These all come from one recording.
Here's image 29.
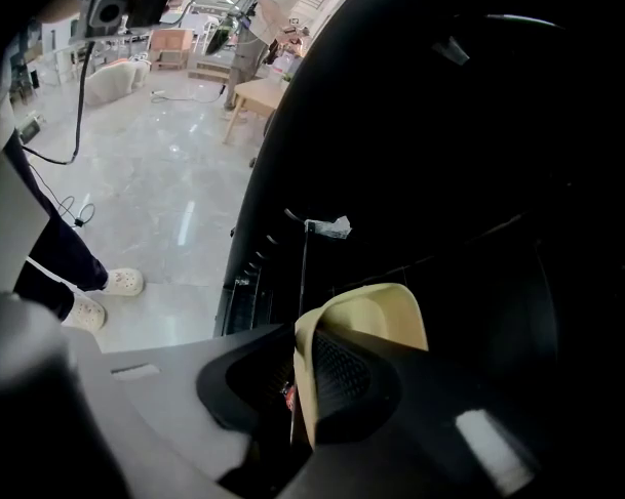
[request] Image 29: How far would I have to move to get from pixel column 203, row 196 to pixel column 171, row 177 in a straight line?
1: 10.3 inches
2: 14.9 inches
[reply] 1: 10.3 inches
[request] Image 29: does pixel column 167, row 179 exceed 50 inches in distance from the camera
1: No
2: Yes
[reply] 1: No
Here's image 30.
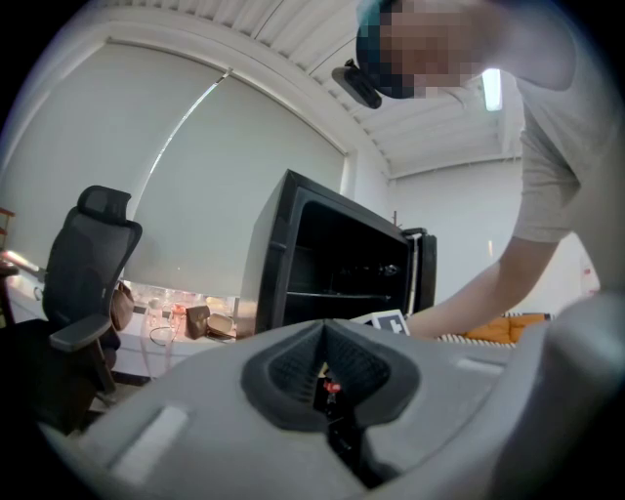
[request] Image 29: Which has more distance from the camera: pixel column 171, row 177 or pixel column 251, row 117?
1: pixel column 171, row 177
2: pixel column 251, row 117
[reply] 2: pixel column 251, row 117
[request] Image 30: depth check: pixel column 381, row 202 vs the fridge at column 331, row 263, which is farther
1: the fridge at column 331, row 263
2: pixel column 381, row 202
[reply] 2: pixel column 381, row 202
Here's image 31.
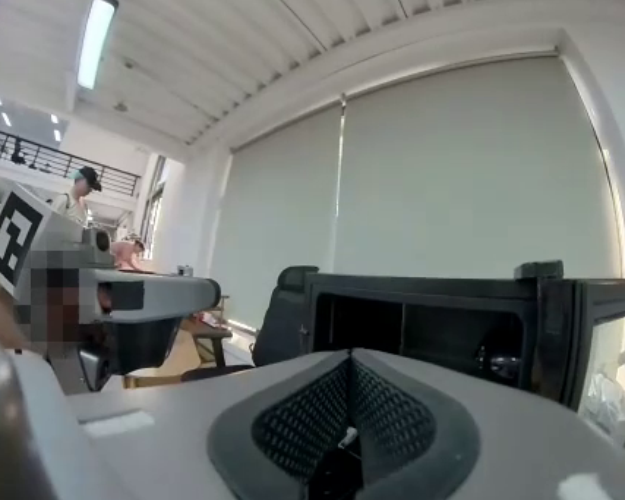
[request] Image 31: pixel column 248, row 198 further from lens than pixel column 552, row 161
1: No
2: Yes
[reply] 2: Yes
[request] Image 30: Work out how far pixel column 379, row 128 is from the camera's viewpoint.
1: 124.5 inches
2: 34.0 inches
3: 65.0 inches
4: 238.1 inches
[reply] 3: 65.0 inches
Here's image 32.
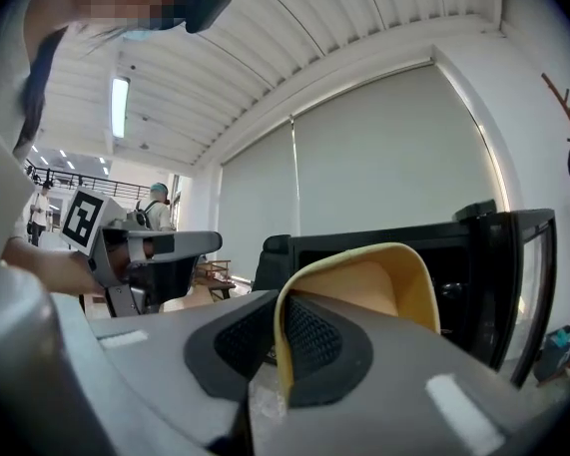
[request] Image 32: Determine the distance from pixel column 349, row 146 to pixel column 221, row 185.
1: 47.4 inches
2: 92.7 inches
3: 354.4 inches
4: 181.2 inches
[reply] 2: 92.7 inches
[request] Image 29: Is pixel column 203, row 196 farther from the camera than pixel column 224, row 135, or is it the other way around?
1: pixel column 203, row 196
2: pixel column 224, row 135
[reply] 2: pixel column 224, row 135
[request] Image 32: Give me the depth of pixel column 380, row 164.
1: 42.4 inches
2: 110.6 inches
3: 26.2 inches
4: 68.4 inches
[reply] 1: 42.4 inches
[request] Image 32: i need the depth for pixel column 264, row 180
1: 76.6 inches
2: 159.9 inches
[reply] 1: 76.6 inches
